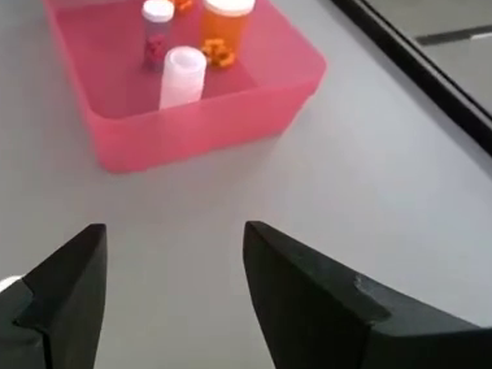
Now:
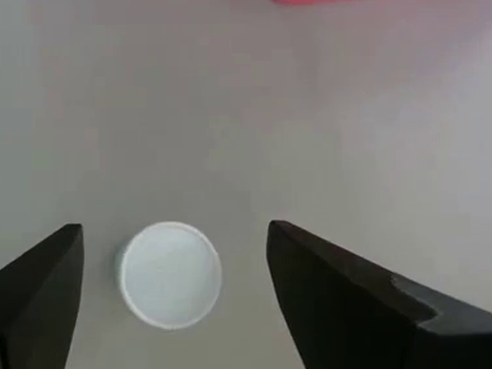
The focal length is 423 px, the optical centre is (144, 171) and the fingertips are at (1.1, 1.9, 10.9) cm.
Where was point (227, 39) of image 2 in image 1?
[91, 198]
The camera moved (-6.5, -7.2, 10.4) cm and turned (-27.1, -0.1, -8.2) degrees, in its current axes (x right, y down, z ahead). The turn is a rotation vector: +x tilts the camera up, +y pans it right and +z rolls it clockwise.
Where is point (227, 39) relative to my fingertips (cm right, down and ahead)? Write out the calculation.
In image 1: (91, 198)
Lens distortion: small
With the camera's turn undone = (91, 198) rotated by (27.1, 0.1, 8.2) degrees = (99, -21)
Disparity in x = 99 - 227 = -128 px
Pixels from centre = 99 - 144 = -45 px
Depth = (focal length * move right - pixels from centre * move ahead) / disparity = (423 * (-6.5) - (-45) * 10.4) / (-128) = (-2749.5 - (-468)) / (-128) = -2281.5 / (-128) = 17.8 cm
Right of the camera = (x - centre x) * depth / focal length = (227 - 144) * 17.8 / 423 = 3.5 cm
Down from the camera = (y - centre y) * depth / focal length = (39 - 171) * 17.8 / 423 = -5.6 cm
From the fingertips = (right, down, depth) - fingertips = (3.5, -5.6, 17.8) - (1.1, 1.9, 10.9) = (2.4, -7.5, 6.9) cm
Between the fingers? no
